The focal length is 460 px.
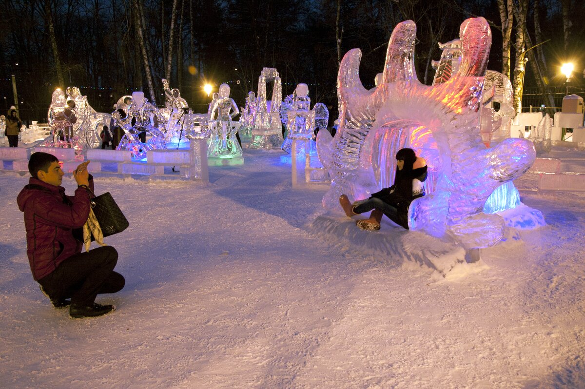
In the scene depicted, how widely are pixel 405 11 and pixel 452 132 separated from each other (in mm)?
19046

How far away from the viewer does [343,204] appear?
5.37m

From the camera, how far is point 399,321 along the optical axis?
320cm

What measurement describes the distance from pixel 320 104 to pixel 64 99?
7.69 meters

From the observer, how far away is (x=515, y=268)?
164 inches

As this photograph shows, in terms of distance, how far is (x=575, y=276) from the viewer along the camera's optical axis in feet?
13.1

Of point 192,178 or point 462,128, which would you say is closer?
point 462,128

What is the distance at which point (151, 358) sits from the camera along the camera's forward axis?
2.79m

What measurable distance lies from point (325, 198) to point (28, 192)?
12.0 ft

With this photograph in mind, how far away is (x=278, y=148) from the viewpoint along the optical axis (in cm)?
1520

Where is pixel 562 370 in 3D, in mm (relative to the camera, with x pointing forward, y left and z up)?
(2615, -1530, -997)

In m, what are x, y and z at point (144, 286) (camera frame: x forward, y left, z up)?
(3.97, 1.27, -0.79)

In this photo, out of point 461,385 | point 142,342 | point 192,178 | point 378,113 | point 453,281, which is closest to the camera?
point 461,385

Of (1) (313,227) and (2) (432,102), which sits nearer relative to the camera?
(2) (432,102)

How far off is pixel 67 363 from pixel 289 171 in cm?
821

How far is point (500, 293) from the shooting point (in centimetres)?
365

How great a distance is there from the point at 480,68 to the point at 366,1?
21730mm

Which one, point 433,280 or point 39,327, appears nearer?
point 39,327

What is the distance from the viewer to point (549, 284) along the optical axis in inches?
150

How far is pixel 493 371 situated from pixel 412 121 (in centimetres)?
277

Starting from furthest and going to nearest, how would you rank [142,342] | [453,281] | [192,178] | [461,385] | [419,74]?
[419,74] → [192,178] → [453,281] → [142,342] → [461,385]

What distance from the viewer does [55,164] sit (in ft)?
10.4

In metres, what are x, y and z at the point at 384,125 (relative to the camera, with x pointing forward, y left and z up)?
(5.23, -1.04, 0.78)
